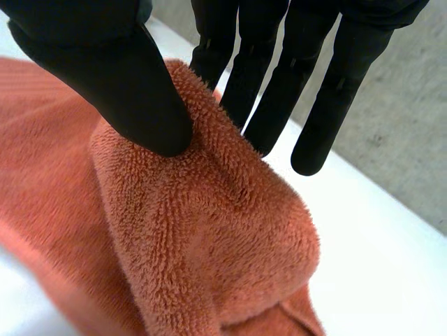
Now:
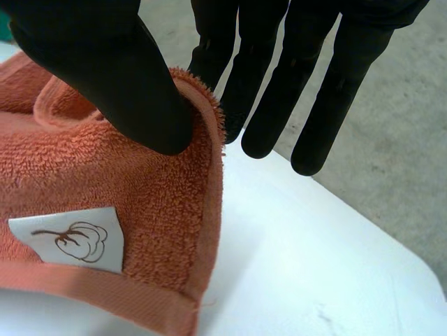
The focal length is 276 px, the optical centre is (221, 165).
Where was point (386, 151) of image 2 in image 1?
out of view
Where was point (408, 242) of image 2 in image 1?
out of view
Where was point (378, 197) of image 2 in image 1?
out of view
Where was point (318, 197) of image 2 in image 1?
[411, 225]
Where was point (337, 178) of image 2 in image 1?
[434, 203]
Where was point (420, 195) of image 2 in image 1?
out of view
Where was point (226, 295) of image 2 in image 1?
out of view
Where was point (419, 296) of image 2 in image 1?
out of view
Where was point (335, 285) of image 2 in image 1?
out of view
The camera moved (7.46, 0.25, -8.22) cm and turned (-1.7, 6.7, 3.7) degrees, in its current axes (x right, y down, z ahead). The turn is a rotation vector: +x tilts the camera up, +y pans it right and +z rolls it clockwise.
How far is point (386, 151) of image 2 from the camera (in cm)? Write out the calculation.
In image 1: out of view, so can't triangulate
Estimated depth ~ 60.2 cm
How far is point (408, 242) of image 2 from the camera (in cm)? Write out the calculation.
In image 1: out of view, so can't triangulate
Estimated depth ~ 63.2 cm
